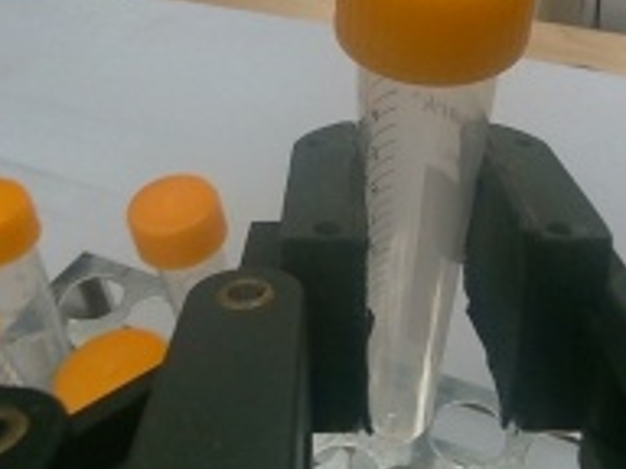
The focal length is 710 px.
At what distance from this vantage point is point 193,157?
1.297ft

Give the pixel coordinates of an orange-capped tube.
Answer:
[415,206]

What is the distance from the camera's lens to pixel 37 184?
0.388 m

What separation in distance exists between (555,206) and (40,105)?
0.425 m

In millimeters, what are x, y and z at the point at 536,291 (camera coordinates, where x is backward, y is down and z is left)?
(-74, 6, -24)

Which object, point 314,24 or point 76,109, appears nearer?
point 76,109

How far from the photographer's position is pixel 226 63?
1.552 ft

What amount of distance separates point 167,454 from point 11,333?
0.144m

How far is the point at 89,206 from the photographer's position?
0.369 m

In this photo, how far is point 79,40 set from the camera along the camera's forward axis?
513 mm

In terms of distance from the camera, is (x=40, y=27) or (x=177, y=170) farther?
(x=40, y=27)

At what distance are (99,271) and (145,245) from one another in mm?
165

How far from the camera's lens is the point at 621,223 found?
0.332 meters

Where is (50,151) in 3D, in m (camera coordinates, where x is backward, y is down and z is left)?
(-0.410, -0.048, 0.147)

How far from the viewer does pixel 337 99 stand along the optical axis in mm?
432

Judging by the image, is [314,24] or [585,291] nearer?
[585,291]

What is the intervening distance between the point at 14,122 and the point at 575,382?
1.385 feet

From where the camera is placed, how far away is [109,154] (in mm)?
402
